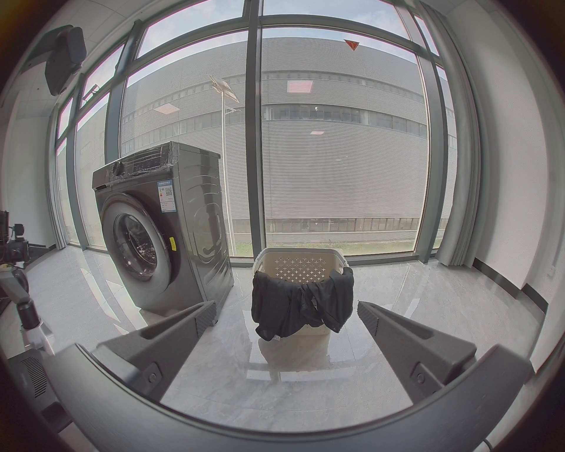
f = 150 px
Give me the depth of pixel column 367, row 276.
About 1.021 m.
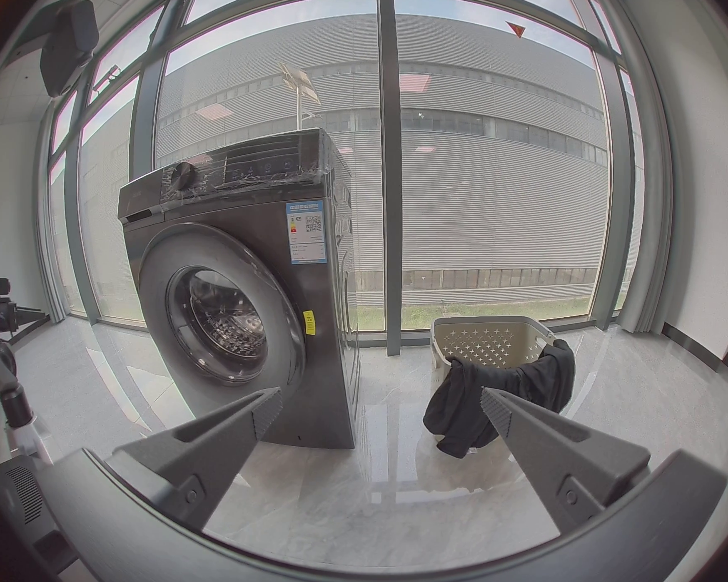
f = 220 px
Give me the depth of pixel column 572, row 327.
About 1.047 m.
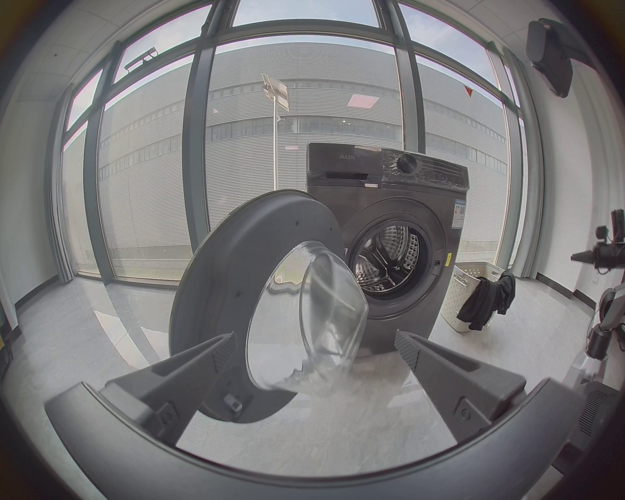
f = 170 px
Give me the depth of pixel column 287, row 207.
About 0.221 m.
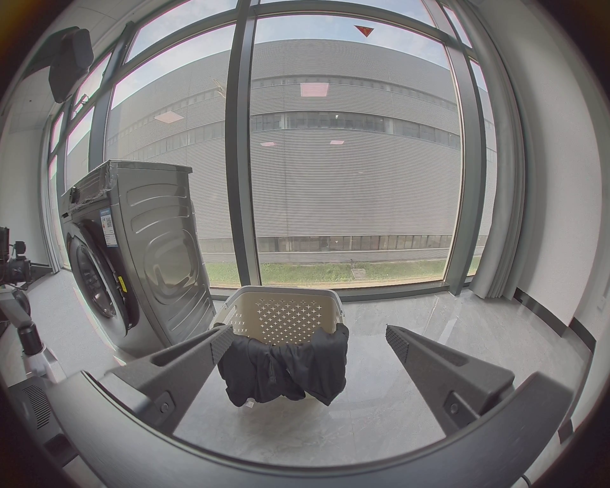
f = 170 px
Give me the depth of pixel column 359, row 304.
About 1.009 m.
